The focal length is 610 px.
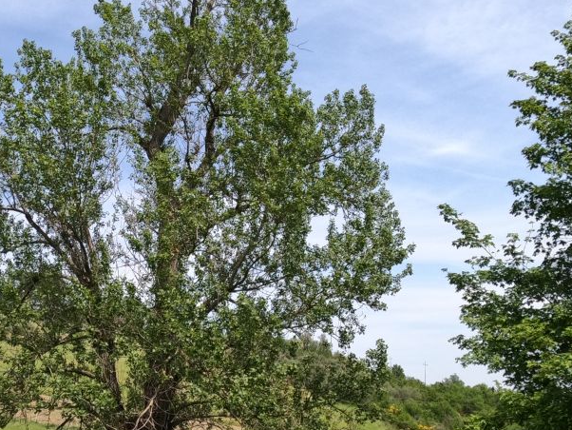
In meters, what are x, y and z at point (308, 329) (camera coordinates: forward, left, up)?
(16.93, -0.58, -3.15)

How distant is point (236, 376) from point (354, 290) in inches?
159

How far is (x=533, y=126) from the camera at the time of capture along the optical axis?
19.0 metres

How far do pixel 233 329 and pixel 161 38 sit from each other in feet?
29.4

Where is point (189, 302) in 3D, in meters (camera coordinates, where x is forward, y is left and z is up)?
(14.16, 2.28, -2.04)

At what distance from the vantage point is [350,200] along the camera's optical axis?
18.4 m

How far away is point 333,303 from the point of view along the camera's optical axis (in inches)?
651

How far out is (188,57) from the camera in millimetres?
18418

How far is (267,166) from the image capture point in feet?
51.7

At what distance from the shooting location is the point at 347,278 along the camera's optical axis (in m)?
16.4

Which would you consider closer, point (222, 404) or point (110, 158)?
point (222, 404)

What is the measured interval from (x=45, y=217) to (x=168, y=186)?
3.98 metres

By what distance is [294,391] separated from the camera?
1716 cm

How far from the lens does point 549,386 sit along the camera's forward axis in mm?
14307

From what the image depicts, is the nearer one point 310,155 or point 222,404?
point 222,404

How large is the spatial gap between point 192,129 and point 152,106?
151 cm

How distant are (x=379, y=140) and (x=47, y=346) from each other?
11.4 meters

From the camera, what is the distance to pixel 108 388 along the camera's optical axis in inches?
626

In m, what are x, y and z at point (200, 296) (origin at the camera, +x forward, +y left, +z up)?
(15.06, 2.13, -2.02)

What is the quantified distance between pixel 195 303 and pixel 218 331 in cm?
86
